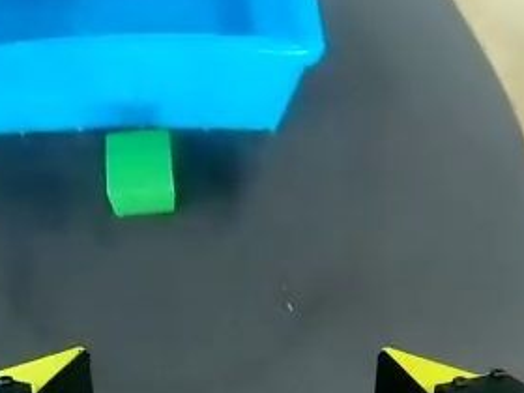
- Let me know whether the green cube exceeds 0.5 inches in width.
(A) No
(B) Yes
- (B) Yes
